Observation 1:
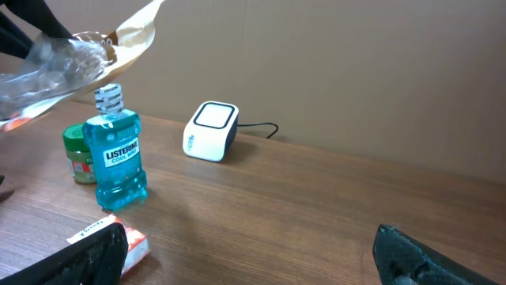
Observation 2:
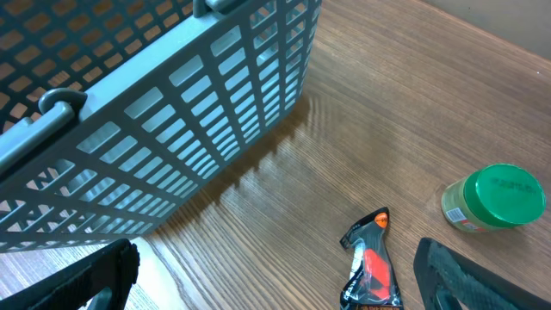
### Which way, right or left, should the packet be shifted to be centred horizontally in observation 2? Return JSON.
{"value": "left"}

